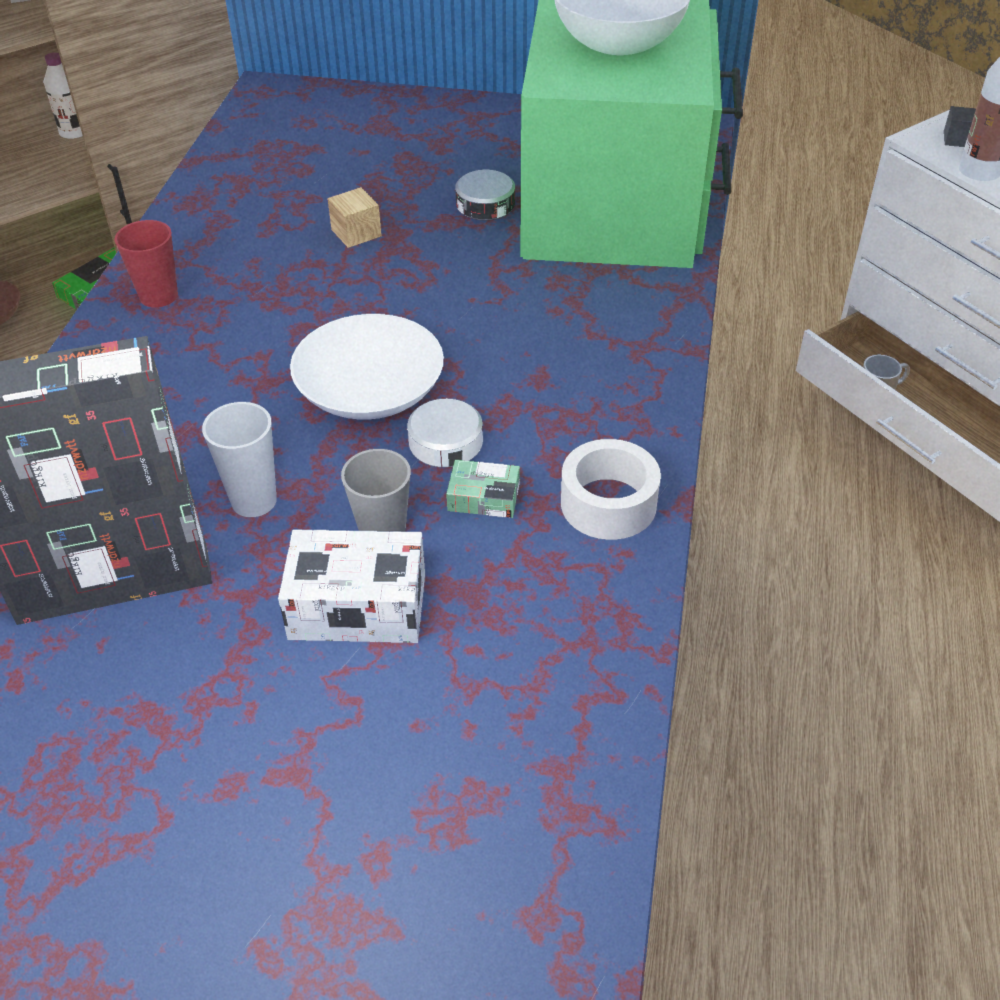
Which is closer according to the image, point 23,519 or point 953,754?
point 23,519

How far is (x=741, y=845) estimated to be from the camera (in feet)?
6.538

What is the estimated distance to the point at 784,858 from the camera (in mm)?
1976

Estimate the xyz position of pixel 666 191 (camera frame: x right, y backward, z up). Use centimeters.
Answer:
(21.3, -153.1, 39.5)

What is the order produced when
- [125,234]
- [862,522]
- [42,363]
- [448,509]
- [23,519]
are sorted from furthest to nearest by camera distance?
[862,522] → [125,234] → [448,509] → [23,519] → [42,363]

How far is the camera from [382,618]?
115.6 centimetres

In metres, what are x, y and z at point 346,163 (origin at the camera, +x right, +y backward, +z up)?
(-0.231, -1.801, 0.507)

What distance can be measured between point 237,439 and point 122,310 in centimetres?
38.7

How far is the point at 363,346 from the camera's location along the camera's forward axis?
4.848 ft

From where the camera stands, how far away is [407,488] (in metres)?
1.227

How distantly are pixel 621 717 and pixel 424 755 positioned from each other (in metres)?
0.188

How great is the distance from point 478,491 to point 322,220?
60.9 cm

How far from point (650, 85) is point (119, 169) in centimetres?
120.4

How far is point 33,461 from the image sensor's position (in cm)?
106.3

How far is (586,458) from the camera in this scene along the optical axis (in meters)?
1.301

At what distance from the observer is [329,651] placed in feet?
3.862

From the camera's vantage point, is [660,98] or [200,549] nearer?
[200,549]
